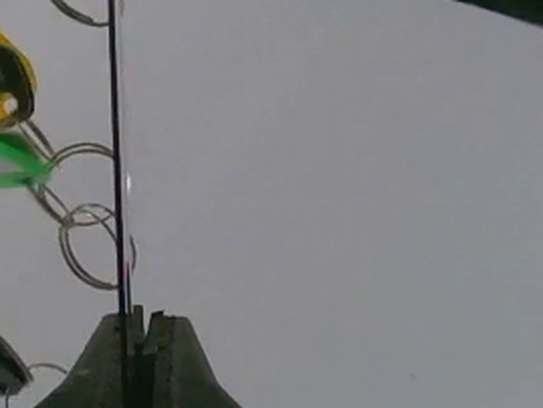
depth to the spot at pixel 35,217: 64.3 centimetres.
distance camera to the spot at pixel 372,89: 69.2 centimetres.
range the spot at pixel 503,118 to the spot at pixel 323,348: 25.3 centimetres.
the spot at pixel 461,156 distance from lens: 70.4 centimetres.
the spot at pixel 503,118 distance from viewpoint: 71.1 centimetres.
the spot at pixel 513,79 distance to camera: 71.3 centimetres.
